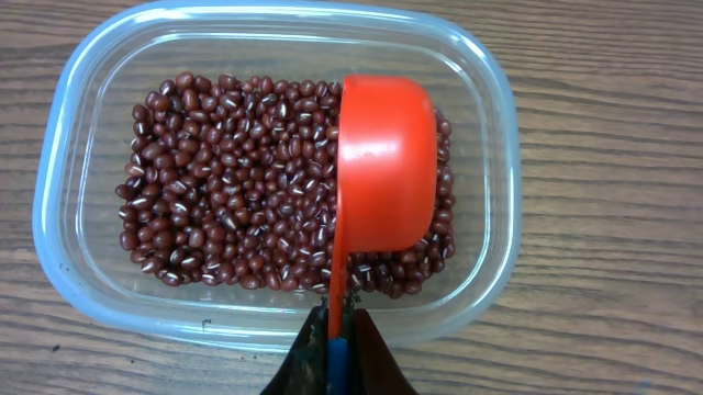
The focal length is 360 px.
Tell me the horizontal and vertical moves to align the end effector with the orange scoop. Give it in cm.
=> That's 1.0 cm to the right and 4.0 cm up.
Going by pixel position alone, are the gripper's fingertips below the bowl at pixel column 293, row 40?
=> Yes.
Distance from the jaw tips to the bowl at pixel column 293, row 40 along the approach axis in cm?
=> It's 14.9 cm.
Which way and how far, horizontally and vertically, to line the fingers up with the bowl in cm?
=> That's 3.2 cm to the left and 6.8 cm up.
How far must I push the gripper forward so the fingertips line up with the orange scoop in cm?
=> Looks like 1.9 cm.
